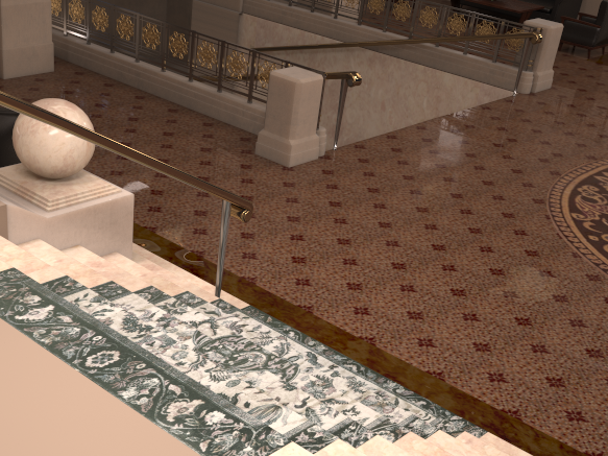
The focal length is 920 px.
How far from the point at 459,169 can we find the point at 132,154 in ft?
17.3

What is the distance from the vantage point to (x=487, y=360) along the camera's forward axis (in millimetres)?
6092

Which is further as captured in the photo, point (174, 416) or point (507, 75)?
point (507, 75)

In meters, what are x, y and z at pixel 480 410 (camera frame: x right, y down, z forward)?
(1.06, 1.09, 5.53)

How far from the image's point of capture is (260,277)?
22.3 ft

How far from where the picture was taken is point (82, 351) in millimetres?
3790

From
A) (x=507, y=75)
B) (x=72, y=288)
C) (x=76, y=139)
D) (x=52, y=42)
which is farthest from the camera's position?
(x=507, y=75)

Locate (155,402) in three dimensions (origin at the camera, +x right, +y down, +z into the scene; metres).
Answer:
(-0.58, 0.68, 3.52)

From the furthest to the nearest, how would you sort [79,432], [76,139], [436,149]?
[436,149] → [76,139] → [79,432]

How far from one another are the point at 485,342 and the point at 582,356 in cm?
65

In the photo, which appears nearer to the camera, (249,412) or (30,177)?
(249,412)

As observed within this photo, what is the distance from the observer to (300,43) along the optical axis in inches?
572

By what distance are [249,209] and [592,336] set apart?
265 centimetres

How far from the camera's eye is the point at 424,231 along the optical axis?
313 inches

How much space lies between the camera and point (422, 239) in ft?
25.5

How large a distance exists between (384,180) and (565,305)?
253 centimetres

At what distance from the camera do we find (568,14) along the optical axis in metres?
16.2

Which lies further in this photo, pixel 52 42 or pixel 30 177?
pixel 52 42

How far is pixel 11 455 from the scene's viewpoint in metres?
3.11

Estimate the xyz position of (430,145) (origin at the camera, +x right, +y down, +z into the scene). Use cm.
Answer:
(132, -84, 1008)

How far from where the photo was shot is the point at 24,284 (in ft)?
14.0

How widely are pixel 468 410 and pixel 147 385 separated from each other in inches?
99.7

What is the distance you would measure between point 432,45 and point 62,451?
10905 mm
